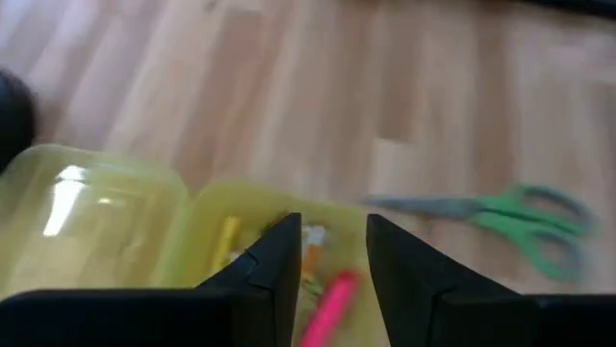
Operator: How far forward must the end effector still travel before its fingertips come level with the green-handled scissors at (501, 213)?
Robot: ~135 millimetres.
Operator: Side offset from my fingertips to the green-handled scissors at (501, 213)?
Robot: 148 millimetres to the right.
